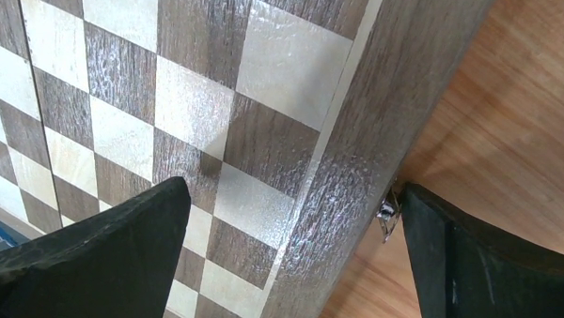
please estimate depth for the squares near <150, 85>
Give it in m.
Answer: 0.147 metres.
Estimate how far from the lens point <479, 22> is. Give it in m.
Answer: 0.098 metres.
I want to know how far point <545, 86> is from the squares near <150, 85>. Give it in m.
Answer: 0.128 metres.
